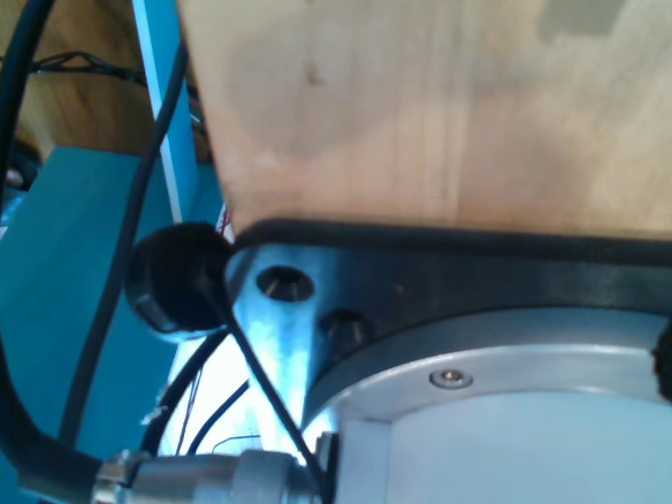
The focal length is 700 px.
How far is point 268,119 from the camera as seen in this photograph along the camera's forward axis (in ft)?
0.387

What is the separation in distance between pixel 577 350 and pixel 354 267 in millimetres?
44

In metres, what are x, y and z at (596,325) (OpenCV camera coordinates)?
(0.046, 0.013, 0.126)

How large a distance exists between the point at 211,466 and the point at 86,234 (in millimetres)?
1031

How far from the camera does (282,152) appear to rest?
12.3cm

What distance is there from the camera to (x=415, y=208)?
0.130m

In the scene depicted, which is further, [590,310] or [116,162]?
[116,162]

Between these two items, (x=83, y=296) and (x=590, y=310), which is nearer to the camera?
(x=590, y=310)

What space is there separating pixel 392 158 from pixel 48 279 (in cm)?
106.1

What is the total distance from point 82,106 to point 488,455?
105.0cm

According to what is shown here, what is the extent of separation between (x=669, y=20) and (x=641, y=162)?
26 mm

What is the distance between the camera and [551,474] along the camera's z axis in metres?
0.124

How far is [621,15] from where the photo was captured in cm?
9.7

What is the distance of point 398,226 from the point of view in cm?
13.4

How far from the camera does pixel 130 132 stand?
1109 millimetres

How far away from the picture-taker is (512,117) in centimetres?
11.2

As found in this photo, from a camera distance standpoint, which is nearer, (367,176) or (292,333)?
(367,176)

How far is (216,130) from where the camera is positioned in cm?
12.2

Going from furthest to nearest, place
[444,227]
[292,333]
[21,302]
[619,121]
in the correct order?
1. [21,302]
2. [292,333]
3. [444,227]
4. [619,121]

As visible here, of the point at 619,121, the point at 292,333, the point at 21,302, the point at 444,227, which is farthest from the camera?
the point at 21,302

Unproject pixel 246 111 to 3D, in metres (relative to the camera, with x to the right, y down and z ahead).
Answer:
(-0.015, -0.023, 0.117)

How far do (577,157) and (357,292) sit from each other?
1.95 inches

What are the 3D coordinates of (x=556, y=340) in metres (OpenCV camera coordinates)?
(0.040, 0.016, 0.127)
